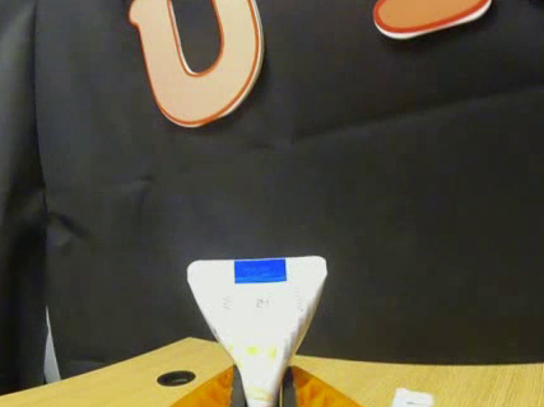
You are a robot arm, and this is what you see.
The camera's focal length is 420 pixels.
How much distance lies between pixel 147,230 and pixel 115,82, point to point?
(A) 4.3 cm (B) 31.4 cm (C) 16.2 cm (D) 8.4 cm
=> B
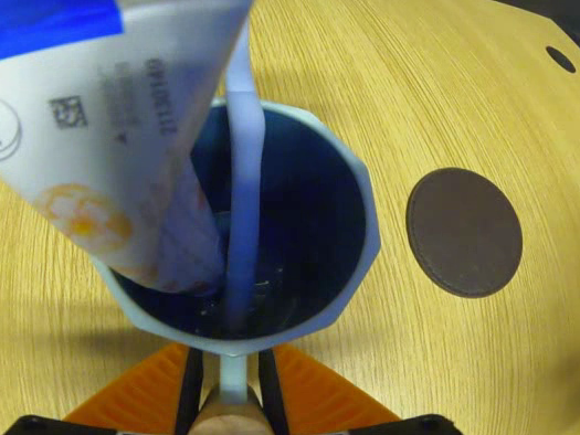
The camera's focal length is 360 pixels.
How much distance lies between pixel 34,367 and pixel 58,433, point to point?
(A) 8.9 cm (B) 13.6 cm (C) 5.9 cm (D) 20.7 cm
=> B
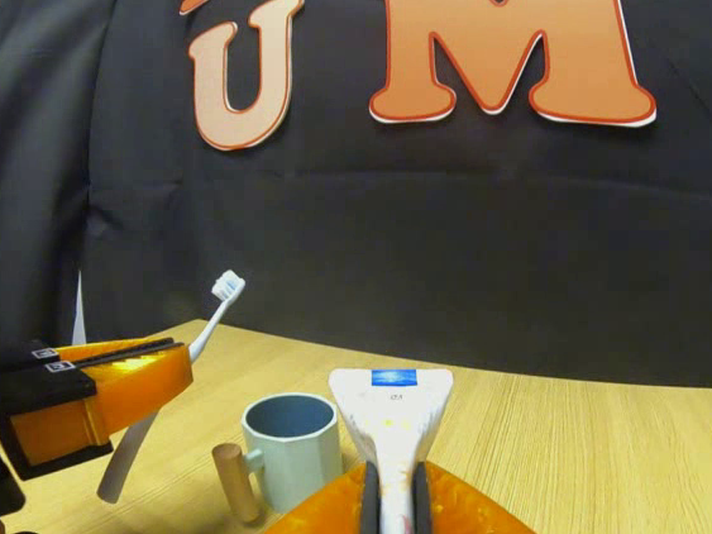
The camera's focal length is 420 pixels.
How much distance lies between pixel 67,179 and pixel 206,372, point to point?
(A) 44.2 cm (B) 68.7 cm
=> B
